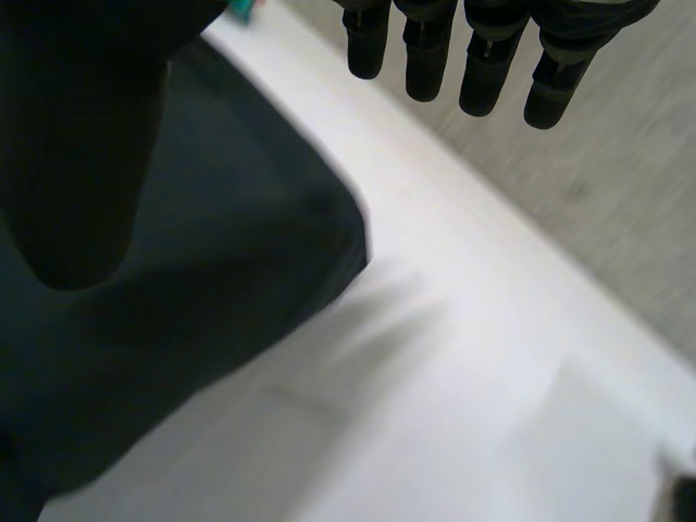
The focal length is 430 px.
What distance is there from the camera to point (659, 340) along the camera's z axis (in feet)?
1.76

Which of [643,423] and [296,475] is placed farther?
[643,423]

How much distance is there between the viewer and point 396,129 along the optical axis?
1.915ft

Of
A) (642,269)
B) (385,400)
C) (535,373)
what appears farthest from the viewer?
(642,269)

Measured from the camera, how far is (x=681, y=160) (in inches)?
19.43

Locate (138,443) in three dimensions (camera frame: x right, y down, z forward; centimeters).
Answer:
(-7.4, 6.7, 15.2)

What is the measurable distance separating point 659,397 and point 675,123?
311mm

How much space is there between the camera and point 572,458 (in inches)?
10.65

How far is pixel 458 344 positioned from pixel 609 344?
242mm

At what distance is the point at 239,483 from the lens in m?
0.16

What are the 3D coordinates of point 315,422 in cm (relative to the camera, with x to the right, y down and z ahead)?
(-1.3, 7.5, 19.5)

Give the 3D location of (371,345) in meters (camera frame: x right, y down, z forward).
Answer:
(0.016, 0.051, 0.250)

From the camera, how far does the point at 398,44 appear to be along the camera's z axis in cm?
67.8

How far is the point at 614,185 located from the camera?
0.54 m

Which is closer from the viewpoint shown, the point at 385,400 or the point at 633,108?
the point at 385,400

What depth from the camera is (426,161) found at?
55.3 centimetres

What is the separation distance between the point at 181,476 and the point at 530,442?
0.21 meters

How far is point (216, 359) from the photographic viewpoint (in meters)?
0.18

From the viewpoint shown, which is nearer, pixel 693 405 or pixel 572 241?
pixel 693 405

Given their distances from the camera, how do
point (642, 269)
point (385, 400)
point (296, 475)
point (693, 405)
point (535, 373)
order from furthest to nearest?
point (642, 269), point (693, 405), point (535, 373), point (385, 400), point (296, 475)

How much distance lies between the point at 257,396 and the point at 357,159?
0.977 ft

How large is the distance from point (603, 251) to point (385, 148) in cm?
32.2

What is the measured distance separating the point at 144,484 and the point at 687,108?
2.034 feet
